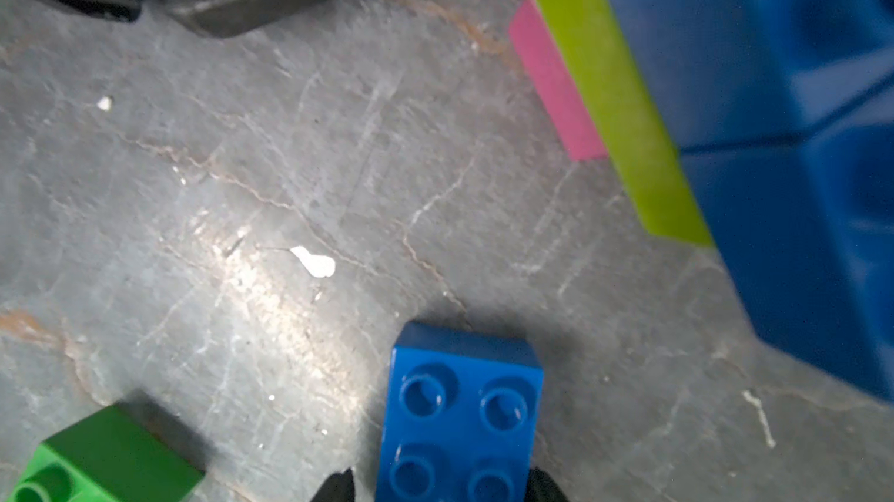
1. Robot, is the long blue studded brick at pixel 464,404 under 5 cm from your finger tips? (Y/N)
Y
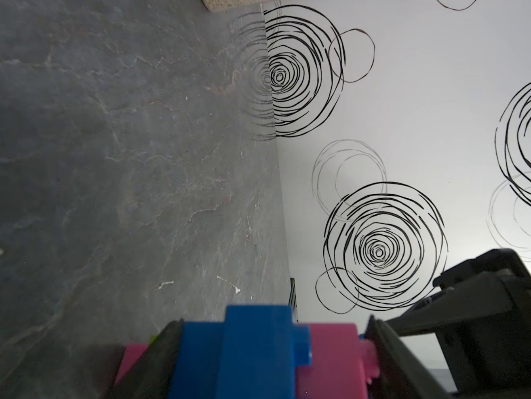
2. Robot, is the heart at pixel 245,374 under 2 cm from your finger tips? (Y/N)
N
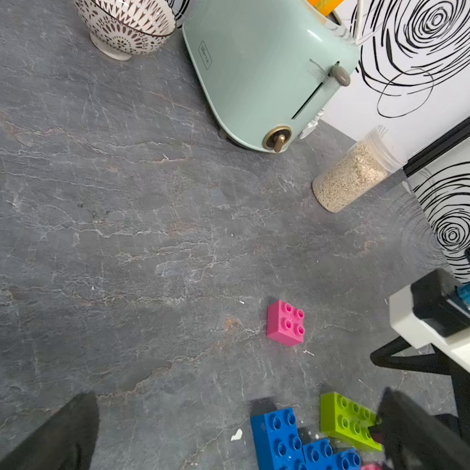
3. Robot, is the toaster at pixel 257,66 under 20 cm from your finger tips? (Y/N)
N
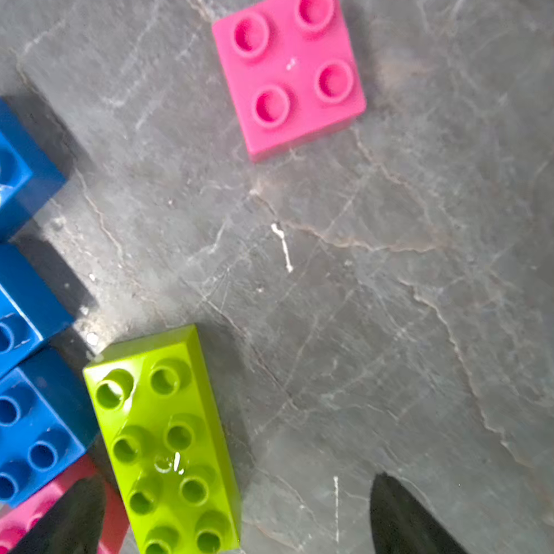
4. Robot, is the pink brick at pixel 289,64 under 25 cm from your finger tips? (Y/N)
Y
